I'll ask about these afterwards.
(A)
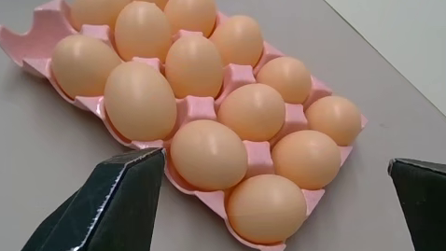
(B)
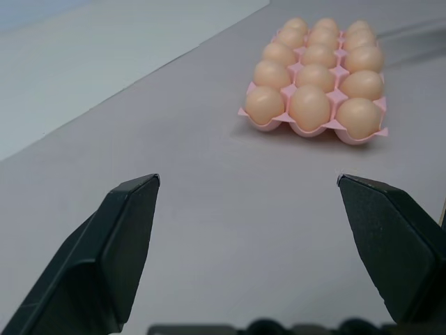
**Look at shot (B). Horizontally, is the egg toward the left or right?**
right

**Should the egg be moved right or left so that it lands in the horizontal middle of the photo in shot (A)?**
right

